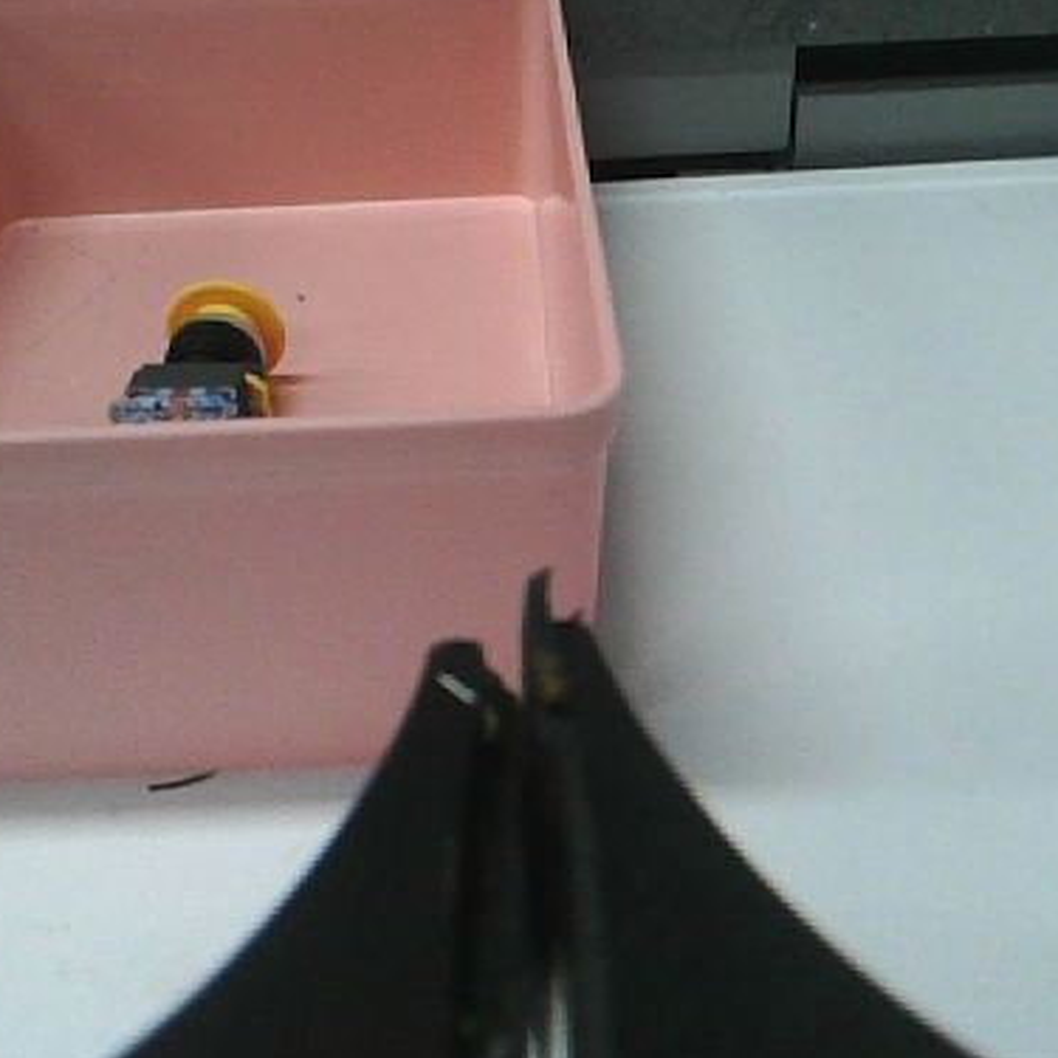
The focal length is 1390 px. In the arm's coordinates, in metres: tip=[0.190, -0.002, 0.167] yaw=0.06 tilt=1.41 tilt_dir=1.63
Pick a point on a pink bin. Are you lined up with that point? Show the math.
Pink bin: pixel (108, 568)
Spot straight below the gripper: below the picture
Offset right in the picture ≈ -0.088 m
Offset up in the picture ≈ 0.140 m
Picture right, in the arm's axes = (cos(yaw), sin(yaw)) = (cos(0.06), sin(0.06)) = (0.998, 0.060)
Picture up, in the arm's axes = (-sin(yaw), cos(yaw)) = (-0.060, 0.998)
Move = offset right × picture right + offset up × picture up = -0.088 × (0.998, 0.060) + 0.140 × (-0.060, 0.998) = (-0.096, 0.134) m
Goal = tip + move = (0.190, -0.002) + (-0.096, 0.134) = (0.094, 0.132) m
Distance to move = √((-0.096)² + 0.134²) = 0.165 m
Lined up (within 0.02 m)? 0.165 ≥ 0.02, so no
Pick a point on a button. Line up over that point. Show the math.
Button: pixel (204, 362)
Spot straight below the gripper: below the picture
Offset right in the picture ≈ -0.098 m
Offset up in the picture ≈ 0.274 m
Picture right, in the arm's axes = (cos(yaw), sin(yaw)) = (cos(0.06), sin(0.06)) = (0.998, 0.060)
Picture up, in the arm's axes = (-sin(yaw), cos(yaw)) = (-0.060, 0.998)
Move = offset right × picture right + offset up × picture up = -0.098 × (0.998, 0.060) + 0.274 × (-0.060, 0.998) = (-0.114, 0.268) m
Goal = tip + move = (0.190, -0.002) + (-0.114, 0.268) = (0.076, 0.266) m
Distance to move = √((-0.114)² + 0.268²) = 0.291 m
Lined up before moving (within 0.02 m)? 0.291 ≥ 0.02, so no
